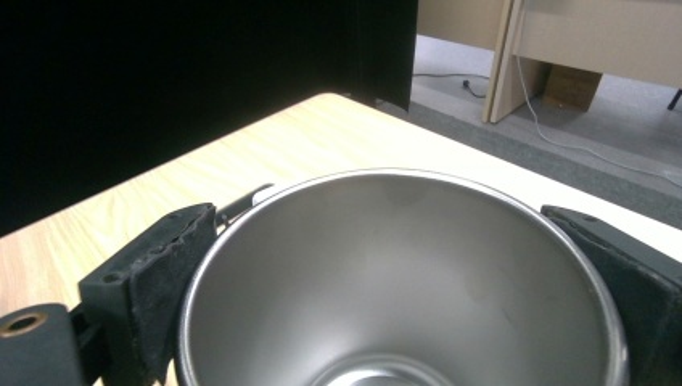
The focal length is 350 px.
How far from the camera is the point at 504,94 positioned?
1580mm

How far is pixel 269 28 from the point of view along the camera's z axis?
1.02 meters

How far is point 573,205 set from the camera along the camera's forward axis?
327mm

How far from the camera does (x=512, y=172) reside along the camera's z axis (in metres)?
0.37

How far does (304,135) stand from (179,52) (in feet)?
1.97

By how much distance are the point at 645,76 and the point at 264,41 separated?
1.27 meters

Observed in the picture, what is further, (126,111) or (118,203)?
(126,111)

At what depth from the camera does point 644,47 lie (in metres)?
1.14

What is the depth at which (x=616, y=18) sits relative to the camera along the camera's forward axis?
115.0 cm

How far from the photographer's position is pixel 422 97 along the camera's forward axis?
1.96 meters

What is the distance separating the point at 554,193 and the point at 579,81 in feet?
5.45

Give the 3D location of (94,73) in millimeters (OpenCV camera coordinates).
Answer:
(-539, -262, 759)

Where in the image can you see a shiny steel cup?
(402, 282)

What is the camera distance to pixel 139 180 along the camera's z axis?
0.42 m

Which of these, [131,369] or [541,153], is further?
[541,153]

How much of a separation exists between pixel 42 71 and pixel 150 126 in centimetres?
23.4

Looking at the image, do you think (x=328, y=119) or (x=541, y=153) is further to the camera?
(x=541, y=153)

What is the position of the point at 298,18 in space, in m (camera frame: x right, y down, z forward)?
(-0.130, -0.539, 1.077)
